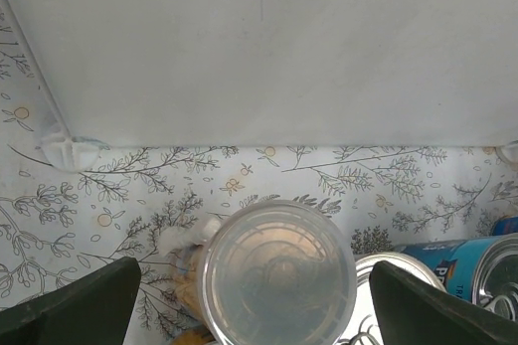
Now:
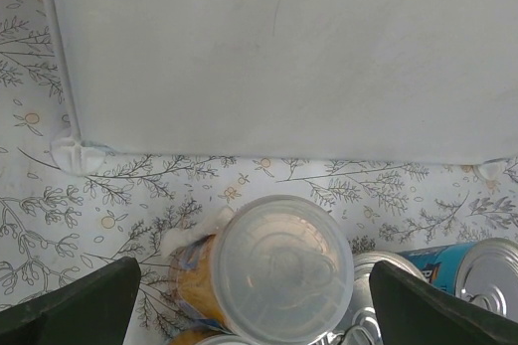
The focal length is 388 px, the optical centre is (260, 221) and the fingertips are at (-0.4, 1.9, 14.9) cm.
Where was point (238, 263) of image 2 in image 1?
[227, 277]
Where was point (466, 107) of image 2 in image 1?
[488, 89]
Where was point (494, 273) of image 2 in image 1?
[517, 272]
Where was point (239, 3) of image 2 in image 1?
out of view
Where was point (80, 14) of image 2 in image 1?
[37, 6]
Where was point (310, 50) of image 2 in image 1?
[306, 34]
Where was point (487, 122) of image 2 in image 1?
[512, 103]
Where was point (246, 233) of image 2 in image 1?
[235, 244]
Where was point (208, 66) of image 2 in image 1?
[193, 56]
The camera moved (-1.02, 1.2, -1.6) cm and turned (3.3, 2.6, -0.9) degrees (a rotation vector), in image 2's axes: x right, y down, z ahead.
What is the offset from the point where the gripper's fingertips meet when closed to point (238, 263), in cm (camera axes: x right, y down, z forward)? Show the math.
Same point in image 1: (227, 277)
Lens distortion: small
Corrected for the turn = (227, 277) rotated by (-3.3, -2.6, 0.9) degrees = (208, 300)
Disparity in y = 300 - 263 = 37 px
Pixels from centre = 300 - 221 = 79 px
Depth = (focal length * move down - pixels from centre * move ahead) / disparity = (388 * 1.2 - 79 * (-1.6)) / 37 = (465.6 - (-126.4)) / 37 = 592 / 37 = 16.0 cm
Right of the camera = (x - centre x) * depth / focal length = (238 - 260) * 16.0 / 388 = -0.9 cm
Down from the camera = (y - centre y) * depth / focal length = (263 - 221) * 16.0 / 388 = 1.7 cm
Offset = (right, down, depth) - fingertips = (-0.9, 1.7, 16.0) - (-0.4, 1.9, 14.9) = (-0.5, -0.2, 1.1) cm
Is that point where the fingertips would close? maybe
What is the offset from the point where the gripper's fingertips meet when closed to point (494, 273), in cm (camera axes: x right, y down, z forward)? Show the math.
Same point in image 1: (517, 272)
Lens distortion: small
Corrected for the turn = (517, 272) rotated by (-3.3, -2.6, 0.9) degrees = (494, 297)
Disparity in y = 297 - 273 = 24 px
Pixels from centre = 297 - 221 = 76 px
Depth = (focal length * move down - pixels from centre * move ahead) / disparity = (388 * 1.2 - 76 * (-1.6)) / 24 = (465.6 - (-121.6)) / 24 = 587.2 / 24 = 24.5 cm
Right of the camera ≈ 15.0 cm
Down from the camera ≈ 3.4 cm
Offset = (right, down, depth) - fingertips = (15.0, 3.4, 24.5) - (-0.4, 1.9, 14.9) = (15.4, 1.5, 9.6) cm
Is that point where the fingertips would close? no
